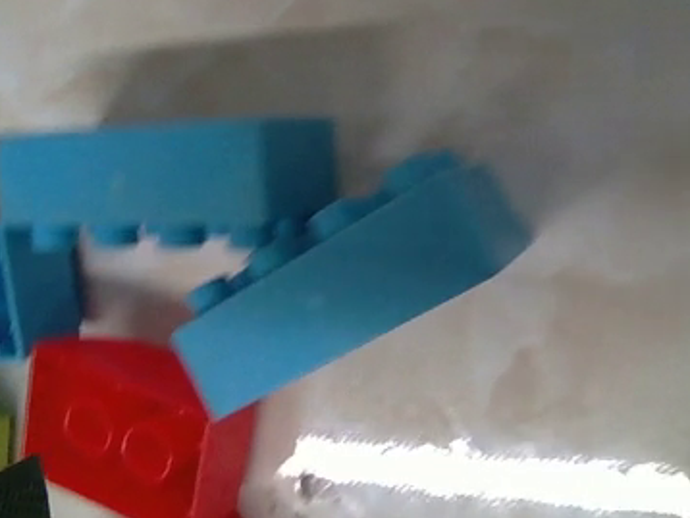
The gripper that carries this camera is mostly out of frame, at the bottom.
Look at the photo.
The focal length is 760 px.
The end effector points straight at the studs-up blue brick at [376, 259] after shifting 0 cm to the left and 1 cm up.
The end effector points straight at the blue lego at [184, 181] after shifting 4 cm to the left and 2 cm up.
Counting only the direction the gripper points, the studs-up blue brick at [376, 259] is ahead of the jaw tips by 4 cm.
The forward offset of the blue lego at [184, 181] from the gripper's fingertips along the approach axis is 6 cm.
